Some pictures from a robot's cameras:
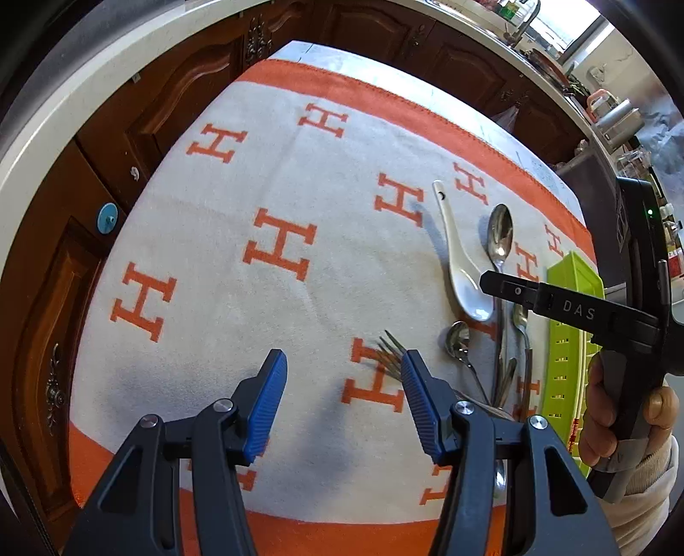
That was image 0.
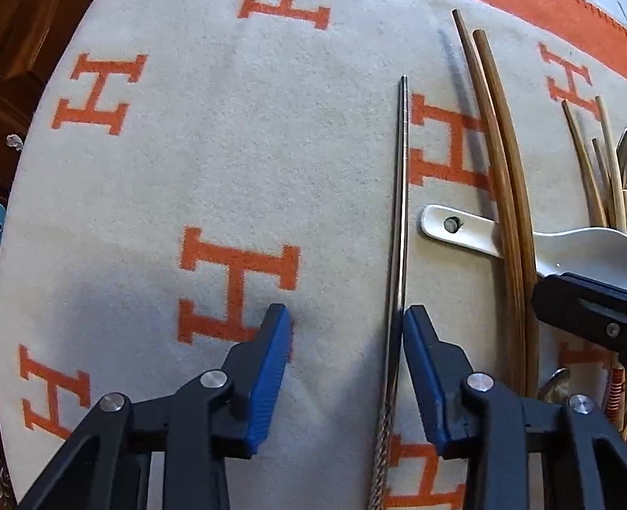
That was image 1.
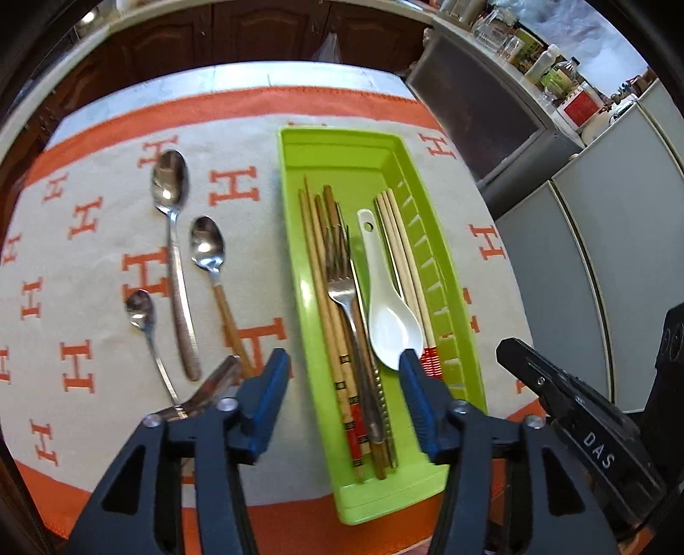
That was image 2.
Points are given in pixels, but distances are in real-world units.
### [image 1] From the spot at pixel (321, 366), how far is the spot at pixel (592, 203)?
The actual distance between the spot at pixel (321, 366) and the spot at pixel (592, 203) is close to 16 centimetres.

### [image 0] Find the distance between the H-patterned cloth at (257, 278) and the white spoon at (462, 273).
A straight line from the H-patterned cloth at (257, 278) to the white spoon at (462, 273) would be 16 centimetres long.

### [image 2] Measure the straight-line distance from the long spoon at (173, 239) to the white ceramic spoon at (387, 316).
The 3D distance between the long spoon at (173, 239) and the white ceramic spoon at (387, 316) comes to 18 centimetres.

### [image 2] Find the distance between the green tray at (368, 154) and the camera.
From where the picture was taken, the green tray at (368, 154) is about 23 centimetres away.

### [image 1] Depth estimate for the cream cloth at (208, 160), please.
From the lens, the cream cloth at (208, 160) is about 13 centimetres away.

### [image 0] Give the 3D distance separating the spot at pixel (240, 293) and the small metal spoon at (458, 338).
The small metal spoon at (458, 338) lies at a distance from the spot at pixel (240, 293) of about 16 centimetres.

